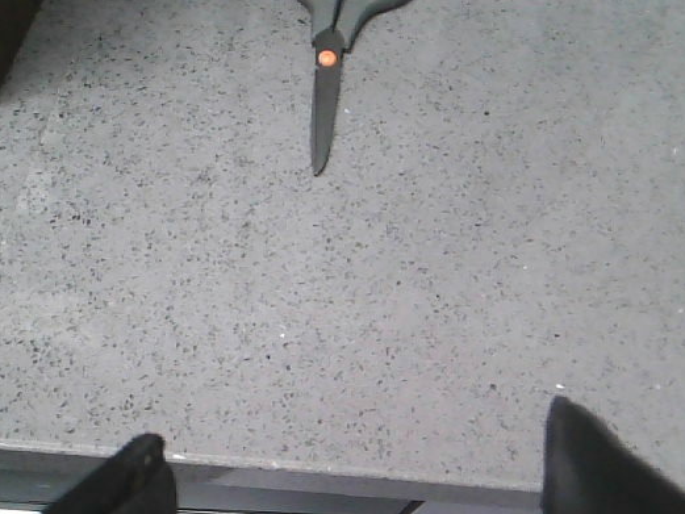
**Question:** sideways offset the scissors near (330, 30) vs gripper
Measure in inches. Just the number. Use signs: + is right.
**Answer:** -0.7

**Question:** Along the line the hand is pointing, how far ahead of the fingertips does the scissors near (330, 30) lie? Measure in inches. Just the number.
**Answer:** 12.6

